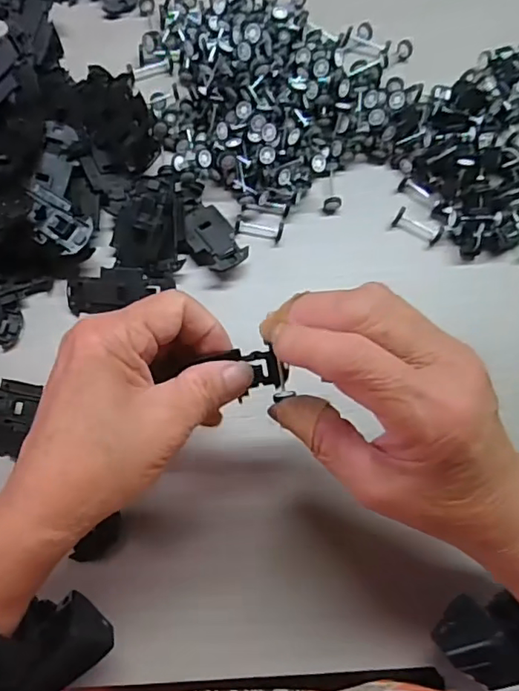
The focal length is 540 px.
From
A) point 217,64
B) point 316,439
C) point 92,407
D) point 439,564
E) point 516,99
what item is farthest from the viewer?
point 516,99

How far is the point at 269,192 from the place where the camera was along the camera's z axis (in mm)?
355

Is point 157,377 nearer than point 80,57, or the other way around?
point 157,377

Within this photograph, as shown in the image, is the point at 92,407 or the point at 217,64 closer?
the point at 92,407

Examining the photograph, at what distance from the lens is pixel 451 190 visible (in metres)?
0.375

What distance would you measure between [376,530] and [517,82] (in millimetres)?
301

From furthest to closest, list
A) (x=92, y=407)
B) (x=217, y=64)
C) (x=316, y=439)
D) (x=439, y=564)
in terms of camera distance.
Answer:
1. (x=217, y=64)
2. (x=439, y=564)
3. (x=316, y=439)
4. (x=92, y=407)

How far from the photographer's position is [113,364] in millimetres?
205

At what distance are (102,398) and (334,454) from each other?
0.101 m

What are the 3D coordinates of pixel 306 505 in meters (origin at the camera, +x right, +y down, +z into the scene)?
(0.026, 0.097, 0.316)

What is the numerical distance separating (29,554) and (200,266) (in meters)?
0.210

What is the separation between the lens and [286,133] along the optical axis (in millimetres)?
360

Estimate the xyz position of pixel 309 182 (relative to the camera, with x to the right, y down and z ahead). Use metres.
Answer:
(0.027, -0.097, 0.372)

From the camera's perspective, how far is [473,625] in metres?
0.271

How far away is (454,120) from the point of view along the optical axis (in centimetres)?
38.8

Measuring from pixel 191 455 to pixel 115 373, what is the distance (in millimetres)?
114

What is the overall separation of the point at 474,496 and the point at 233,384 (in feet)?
0.348

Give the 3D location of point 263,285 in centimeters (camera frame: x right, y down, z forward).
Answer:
(-0.1, -3.4, 35.6)

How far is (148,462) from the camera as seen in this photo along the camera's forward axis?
7.98 inches

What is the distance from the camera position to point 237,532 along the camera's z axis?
31.2 centimetres

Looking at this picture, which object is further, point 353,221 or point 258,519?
point 353,221

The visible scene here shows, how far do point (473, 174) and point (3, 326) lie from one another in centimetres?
30.3

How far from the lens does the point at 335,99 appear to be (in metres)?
0.368
